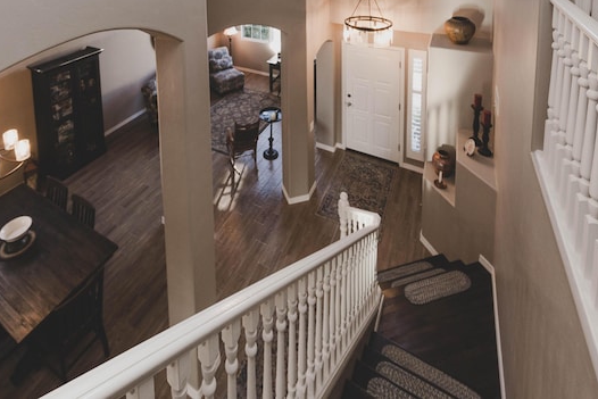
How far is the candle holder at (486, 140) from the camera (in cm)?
601.2
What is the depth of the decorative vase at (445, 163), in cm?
645.3
